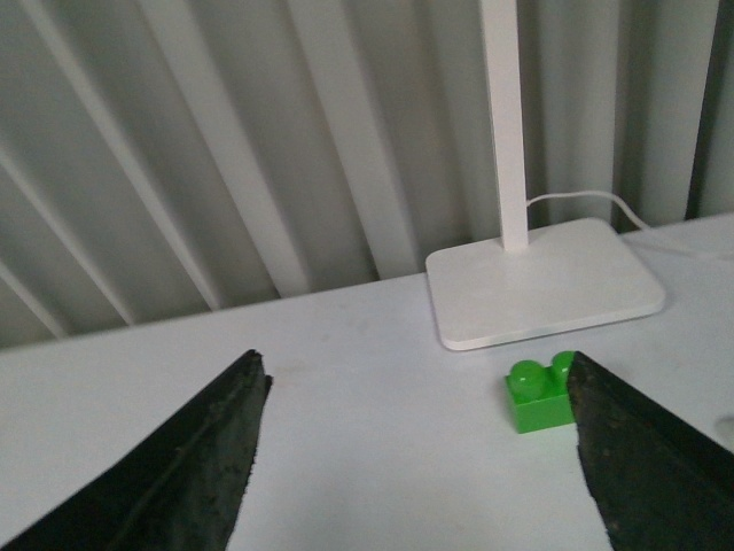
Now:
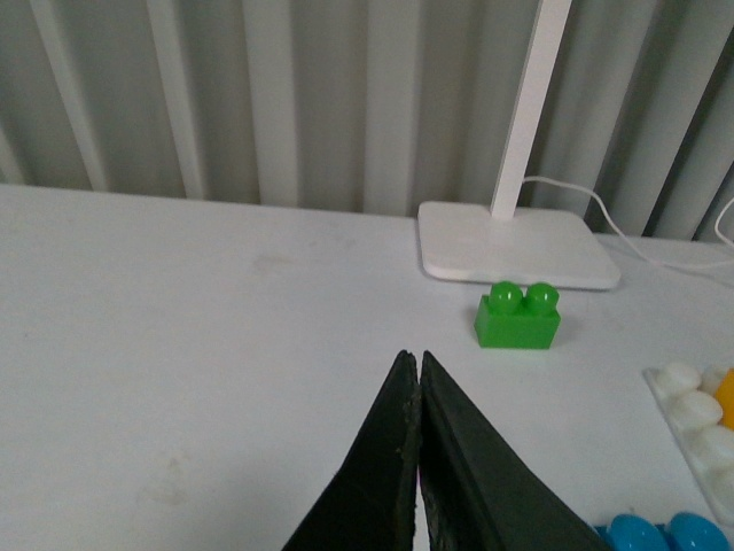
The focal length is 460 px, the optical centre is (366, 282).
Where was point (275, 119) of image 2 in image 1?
[259, 216]
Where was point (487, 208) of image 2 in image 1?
[499, 241]
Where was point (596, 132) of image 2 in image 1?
[596, 129]
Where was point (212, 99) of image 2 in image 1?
[196, 213]
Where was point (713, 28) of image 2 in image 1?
out of view
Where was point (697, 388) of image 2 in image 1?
out of view
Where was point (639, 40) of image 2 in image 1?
[612, 24]
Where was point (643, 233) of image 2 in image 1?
[686, 216]
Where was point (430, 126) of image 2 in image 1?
[414, 175]
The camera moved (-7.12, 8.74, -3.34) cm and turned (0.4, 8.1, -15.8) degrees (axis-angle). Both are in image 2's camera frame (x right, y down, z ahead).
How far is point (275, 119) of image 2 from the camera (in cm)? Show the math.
In image 1: (259, 216)
Lens distortion: small
Without the rotation = (259, 216) rotated by (-0.4, -8.1, 15.8) degrees = (212, 180)
Disparity in x = 212 - 275 = -63 px
Pixels from centre = 212 - 366 = -154 px
Depth = (focal length · move right - pixels from centre · move ahead) / disparity = (460 · (-7.12) - (-154) · (-3.34)) / (-63) = (-3275.2 - 514.36) / (-63) = -3789.56 / (-63) = 60.2 cm
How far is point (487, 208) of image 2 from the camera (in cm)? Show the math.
In image 1: (499, 241)
Lens distortion: small
Without the rotation = (499, 241) rotated by (-0.4, -8.1, 15.8) degrees = (437, 273)
Disparity in y = 273 - 208 = 65 px
Pixels from centre = 273 - 282 = -9 px
Depth = (focal length · move down - pixels from centre · move ahead) / disparity = (460 · 8.74 - (-9) · (-3.34)) / 65 = (4020.4 - 30.06) / 65 = 3990.34 / 65 = 61.4 cm
